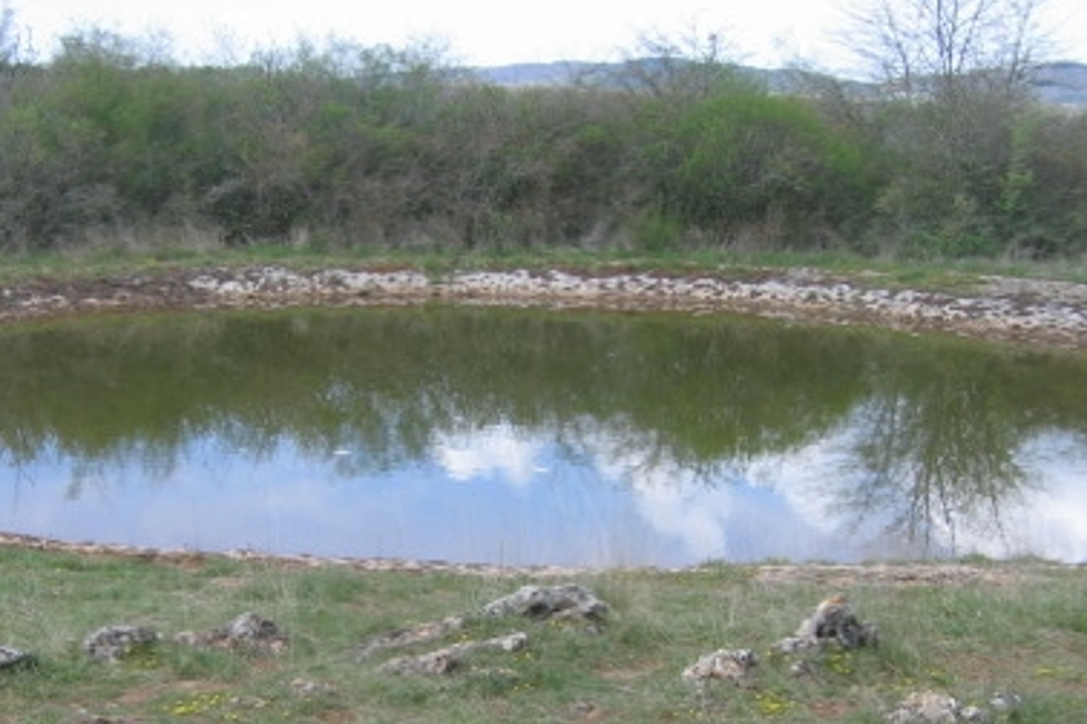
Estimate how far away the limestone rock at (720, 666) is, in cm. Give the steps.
Opposite edges: (685, 667), (757, 665)
Real span ≈ 35.5 cm
Span in the image = √((757 - 685)² + (667 - 665)²) = 72 px
Focal length ≈ 1470 px
Depth = focal length · real span / span in the image = 1470 · 35.5 / 72 = 724.8 cm
